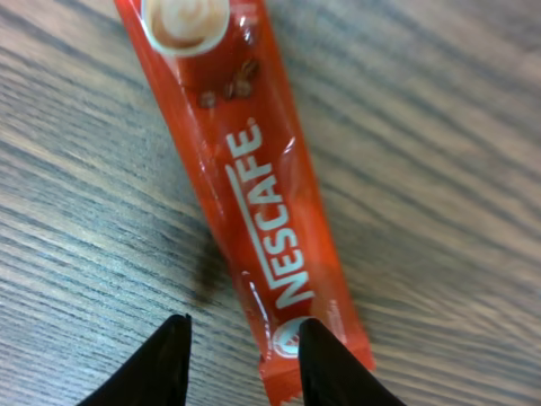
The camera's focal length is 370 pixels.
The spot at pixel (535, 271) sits 111 mm from the camera.
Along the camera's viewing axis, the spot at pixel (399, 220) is 102 mm out.
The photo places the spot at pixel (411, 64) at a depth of 89 mm.
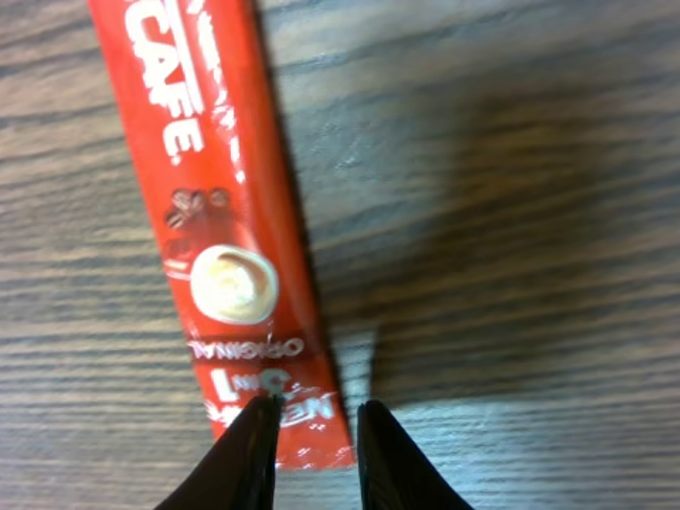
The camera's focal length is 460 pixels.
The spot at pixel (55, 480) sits 133 mm from the camera.
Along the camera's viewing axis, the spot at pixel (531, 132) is 78 mm out.
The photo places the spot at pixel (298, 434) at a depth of 103 mm.
